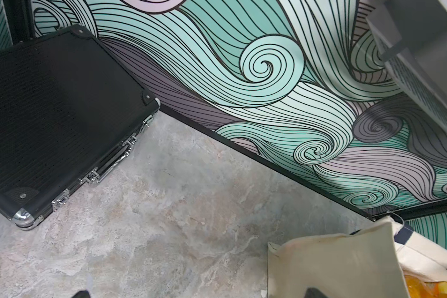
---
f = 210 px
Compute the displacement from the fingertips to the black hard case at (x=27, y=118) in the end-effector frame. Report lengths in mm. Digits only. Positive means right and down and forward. (-235, -19, 237)
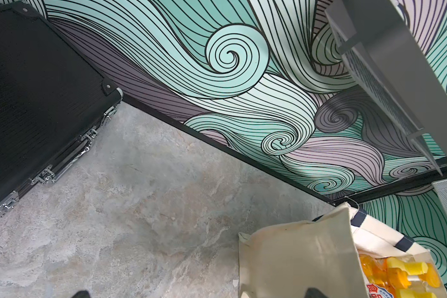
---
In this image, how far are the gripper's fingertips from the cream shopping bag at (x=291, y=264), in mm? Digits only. 343
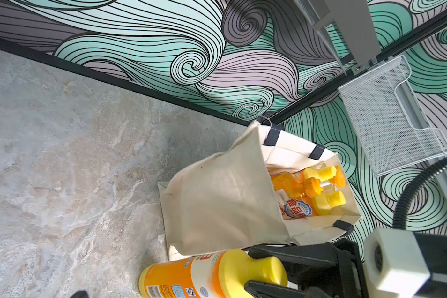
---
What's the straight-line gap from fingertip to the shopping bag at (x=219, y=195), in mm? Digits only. 227
